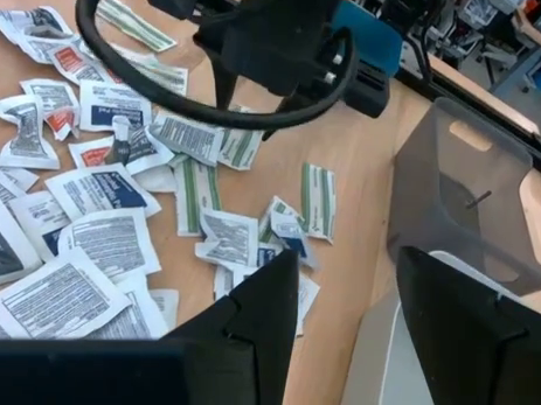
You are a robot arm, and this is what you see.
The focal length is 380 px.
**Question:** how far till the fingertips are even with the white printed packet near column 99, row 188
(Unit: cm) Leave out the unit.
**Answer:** 13.8

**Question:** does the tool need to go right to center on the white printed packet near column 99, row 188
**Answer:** No.

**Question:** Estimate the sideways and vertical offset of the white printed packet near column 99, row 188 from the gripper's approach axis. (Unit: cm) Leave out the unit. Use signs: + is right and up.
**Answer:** -15.0, -2.6

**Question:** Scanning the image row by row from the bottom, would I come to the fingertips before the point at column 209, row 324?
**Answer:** No.

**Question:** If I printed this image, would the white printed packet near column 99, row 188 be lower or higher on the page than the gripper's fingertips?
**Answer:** Higher.

